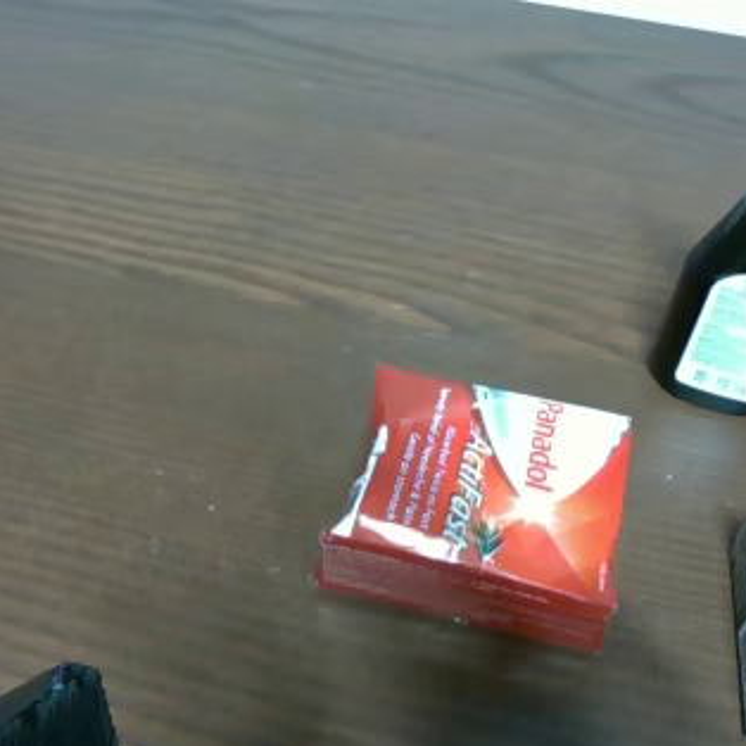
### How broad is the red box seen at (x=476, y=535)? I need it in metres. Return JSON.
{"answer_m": 0.075}

